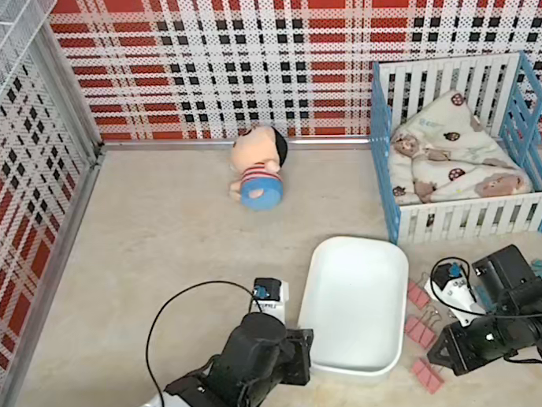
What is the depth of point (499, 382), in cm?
91.3
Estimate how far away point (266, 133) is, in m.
1.115
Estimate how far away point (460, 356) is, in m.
0.761
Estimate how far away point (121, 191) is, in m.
1.154
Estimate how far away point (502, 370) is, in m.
0.923
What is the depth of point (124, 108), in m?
1.229
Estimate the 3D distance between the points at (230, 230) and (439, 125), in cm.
45.9
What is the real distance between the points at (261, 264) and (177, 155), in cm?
34.4
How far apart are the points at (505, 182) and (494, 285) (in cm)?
35.3
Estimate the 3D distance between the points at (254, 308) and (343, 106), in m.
0.602
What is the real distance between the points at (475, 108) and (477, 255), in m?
0.315
